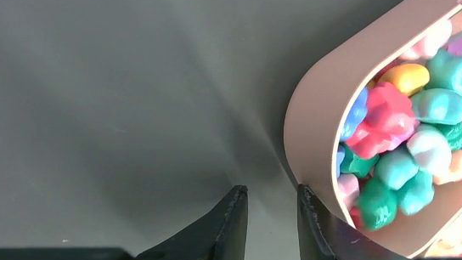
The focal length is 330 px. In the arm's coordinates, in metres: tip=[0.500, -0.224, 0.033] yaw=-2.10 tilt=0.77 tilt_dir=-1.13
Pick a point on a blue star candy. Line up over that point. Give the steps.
Blue star candy: at (448, 69)
Going straight down, the gripper lands at: (261, 186)
Offset right in the image: about 0.073 m
Offset up in the image: about 0.053 m
Image right, in the arm's axes = (cos(yaw), sin(yaw)) = (cos(-2.10), sin(-2.10)) = (-0.505, -0.863)
Image up, in the arm's axes = (-sin(yaw), cos(yaw)) = (0.863, -0.505)
Move = offset right * image right + offset up * image up = 0.073 * (-0.505, -0.863) + 0.053 * (0.863, -0.505) = (0.009, -0.090) m
Goal = tip + move = (0.500, -0.224) + (0.009, -0.090) = (0.509, -0.314) m
Length of the move = sqrt(0.009^2 + (-0.090)^2) = 0.090 m
Lined up before moving (within 0.02 m)? 0.090 >= 0.02, so no
